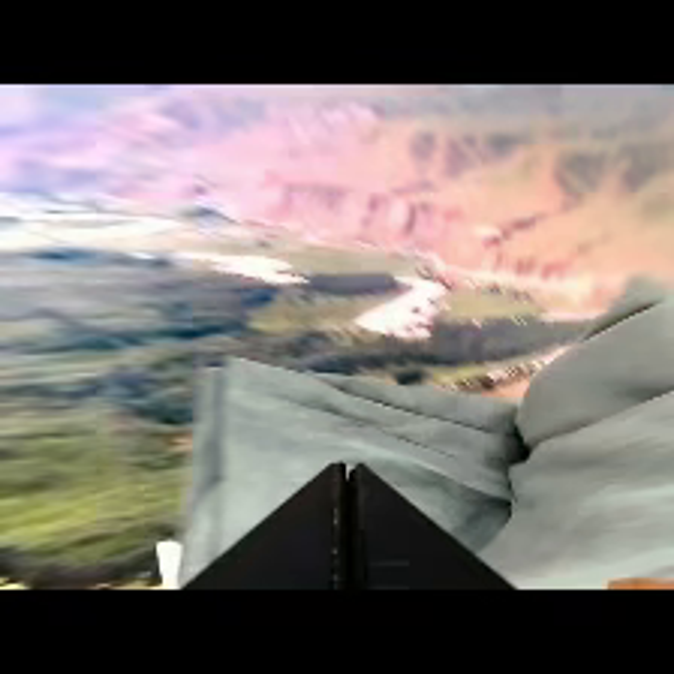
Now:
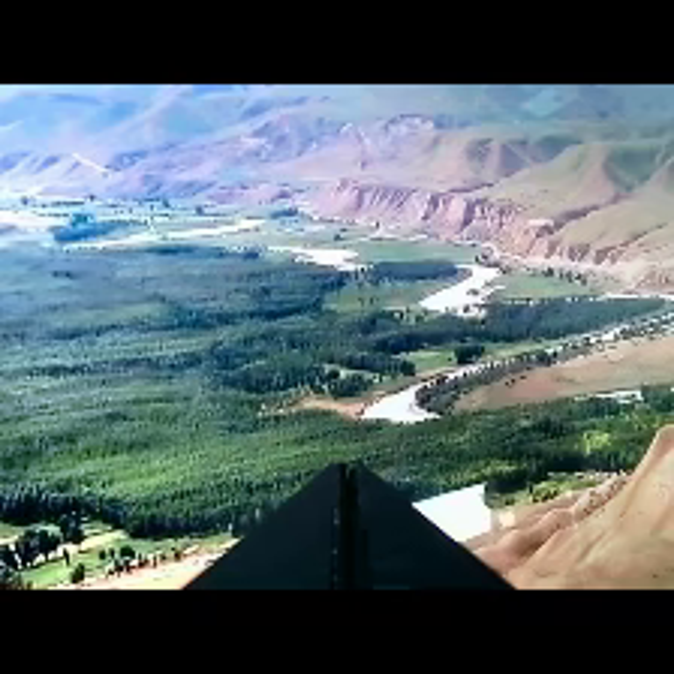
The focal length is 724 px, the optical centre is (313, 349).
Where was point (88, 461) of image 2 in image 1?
out of view
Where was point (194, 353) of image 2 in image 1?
[95, 379]
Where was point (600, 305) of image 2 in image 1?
[546, 326]
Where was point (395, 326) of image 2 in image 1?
[329, 348]
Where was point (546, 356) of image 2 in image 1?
[489, 382]
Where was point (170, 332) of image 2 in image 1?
[64, 354]
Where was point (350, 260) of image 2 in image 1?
[279, 271]
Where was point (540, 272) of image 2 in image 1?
[486, 288]
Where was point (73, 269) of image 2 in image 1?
out of view
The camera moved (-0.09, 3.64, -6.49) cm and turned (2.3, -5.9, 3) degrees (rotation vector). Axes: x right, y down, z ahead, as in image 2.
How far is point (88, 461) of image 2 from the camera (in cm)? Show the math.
Match in image 1: out of view, so can't triangulate
Estimated depth ≈ 41.7 cm
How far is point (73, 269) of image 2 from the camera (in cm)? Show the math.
Match in image 1: out of view, so can't triangulate
Estimated depth ≈ 44.7 cm
